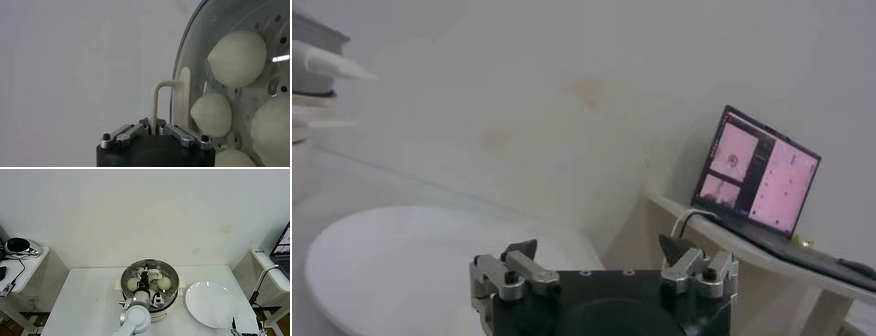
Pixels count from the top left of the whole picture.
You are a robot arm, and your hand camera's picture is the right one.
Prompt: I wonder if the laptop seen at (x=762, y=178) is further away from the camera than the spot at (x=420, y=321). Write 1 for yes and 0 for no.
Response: 1

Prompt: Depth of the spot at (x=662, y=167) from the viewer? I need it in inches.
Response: about 31.2in

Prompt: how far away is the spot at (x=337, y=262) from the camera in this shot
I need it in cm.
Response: about 28.8cm

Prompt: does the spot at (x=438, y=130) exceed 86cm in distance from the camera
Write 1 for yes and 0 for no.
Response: 0

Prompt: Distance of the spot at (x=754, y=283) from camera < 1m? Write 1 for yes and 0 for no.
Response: 1

